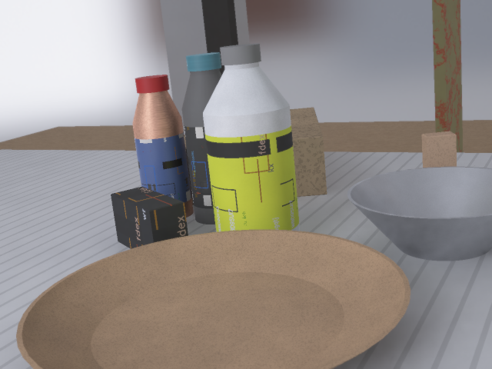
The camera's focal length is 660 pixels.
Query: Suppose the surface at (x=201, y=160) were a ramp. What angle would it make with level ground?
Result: 90 degrees
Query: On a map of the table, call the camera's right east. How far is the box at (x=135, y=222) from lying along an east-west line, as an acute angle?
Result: 57 degrees
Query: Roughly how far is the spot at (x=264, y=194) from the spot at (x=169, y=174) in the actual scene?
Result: 0.142 m
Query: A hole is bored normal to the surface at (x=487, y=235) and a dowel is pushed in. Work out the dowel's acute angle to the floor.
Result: 40 degrees
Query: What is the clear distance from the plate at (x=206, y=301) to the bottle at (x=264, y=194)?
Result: 0.007 m
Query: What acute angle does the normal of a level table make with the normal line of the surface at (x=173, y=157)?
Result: 90 degrees
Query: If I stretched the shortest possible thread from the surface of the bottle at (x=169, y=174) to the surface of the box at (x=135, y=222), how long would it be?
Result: 0.032 m
